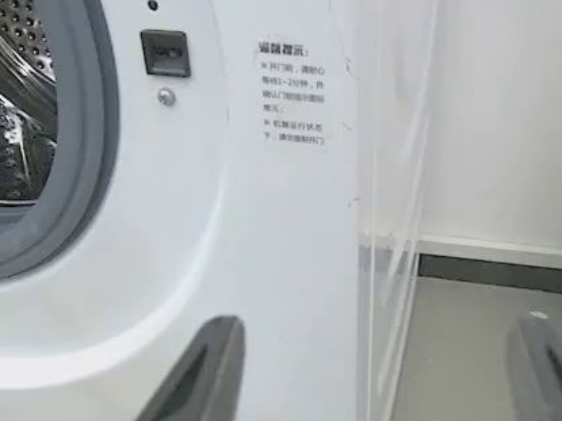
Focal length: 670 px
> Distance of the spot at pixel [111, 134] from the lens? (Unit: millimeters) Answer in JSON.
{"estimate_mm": 386}
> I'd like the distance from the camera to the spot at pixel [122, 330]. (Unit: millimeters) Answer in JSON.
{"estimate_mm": 455}
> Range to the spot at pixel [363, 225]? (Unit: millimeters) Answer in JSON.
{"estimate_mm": 360}
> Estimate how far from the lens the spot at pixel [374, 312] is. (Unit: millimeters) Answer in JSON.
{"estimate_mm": 450}
